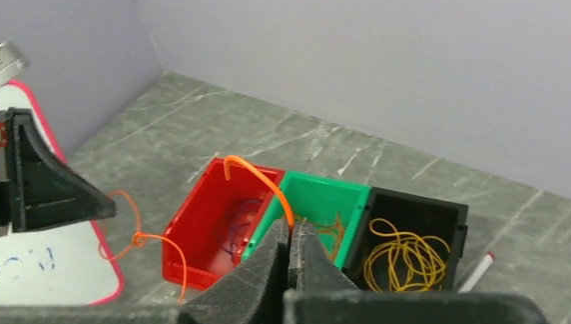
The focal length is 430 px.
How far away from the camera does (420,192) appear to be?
623 mm

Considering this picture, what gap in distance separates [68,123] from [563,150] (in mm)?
850

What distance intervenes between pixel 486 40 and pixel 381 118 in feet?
0.732

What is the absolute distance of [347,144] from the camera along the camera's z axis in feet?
2.359

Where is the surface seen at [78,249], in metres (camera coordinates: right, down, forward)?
(-0.264, 0.112, 0.564)

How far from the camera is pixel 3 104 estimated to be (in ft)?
1.757

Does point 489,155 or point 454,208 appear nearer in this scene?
point 454,208

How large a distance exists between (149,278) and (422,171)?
43.2 cm

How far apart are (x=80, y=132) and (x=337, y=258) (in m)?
0.642

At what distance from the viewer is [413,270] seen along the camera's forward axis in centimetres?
53.4

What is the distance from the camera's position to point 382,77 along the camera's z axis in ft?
2.068

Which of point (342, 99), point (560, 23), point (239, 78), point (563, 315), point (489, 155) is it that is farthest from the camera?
point (239, 78)

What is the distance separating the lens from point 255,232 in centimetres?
54.1

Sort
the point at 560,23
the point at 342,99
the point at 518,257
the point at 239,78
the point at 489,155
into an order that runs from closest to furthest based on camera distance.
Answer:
the point at 560,23 < the point at 518,257 < the point at 489,155 < the point at 342,99 < the point at 239,78

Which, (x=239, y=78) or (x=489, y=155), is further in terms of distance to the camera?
(x=239, y=78)

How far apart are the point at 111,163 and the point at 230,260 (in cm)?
34.3

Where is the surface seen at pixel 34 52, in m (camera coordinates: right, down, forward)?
(-0.435, -0.189, 0.782)

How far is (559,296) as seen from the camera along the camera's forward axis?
0.480 metres

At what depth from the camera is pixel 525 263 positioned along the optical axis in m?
0.516

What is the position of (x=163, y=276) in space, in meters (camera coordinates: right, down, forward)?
(-0.174, 0.163, 0.624)

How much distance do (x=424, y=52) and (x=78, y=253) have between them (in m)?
0.515

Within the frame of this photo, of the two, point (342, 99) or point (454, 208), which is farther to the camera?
point (342, 99)

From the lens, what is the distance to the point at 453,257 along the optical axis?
0.462m
